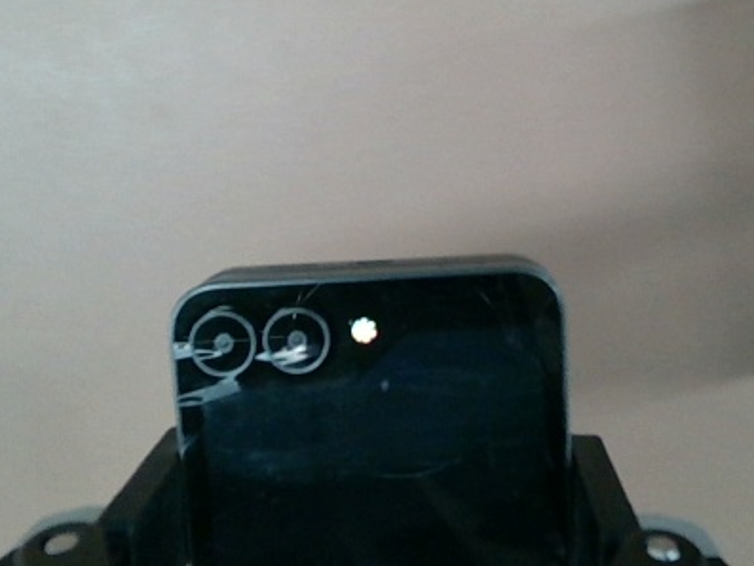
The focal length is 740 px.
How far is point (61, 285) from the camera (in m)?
0.379
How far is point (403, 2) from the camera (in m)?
0.384
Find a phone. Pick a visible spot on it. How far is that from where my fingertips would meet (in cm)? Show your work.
Where the fingertips would meet: at (391, 462), depth ≈ 16.4 cm
Phone: at (373, 433), depth ≈ 13.3 cm
Ahead = object depth - fingertip depth = 13.3 - 16.4 = -3.1 cm
Right of the fingertips ≈ -0.1 cm
Down from the fingertips ≈ -1.6 cm
Straight-line distance = √(ahead² + right² + down²) = √((-3.1)² + (-0.1)² + (-1.6)²) = 3.5 cm
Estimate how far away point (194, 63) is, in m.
0.375
